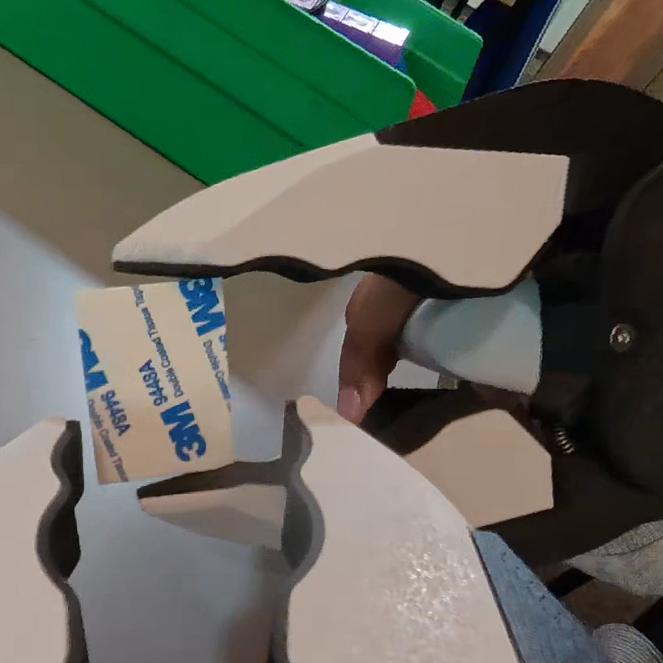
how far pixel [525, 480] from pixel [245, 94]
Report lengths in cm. 28.0
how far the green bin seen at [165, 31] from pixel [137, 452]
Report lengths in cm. 30.1
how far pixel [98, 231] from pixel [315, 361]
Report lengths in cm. 12.4
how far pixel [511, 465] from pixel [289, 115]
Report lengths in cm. 26.4
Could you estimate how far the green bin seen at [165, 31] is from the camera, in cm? 36.8
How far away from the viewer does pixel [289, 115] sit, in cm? 36.8
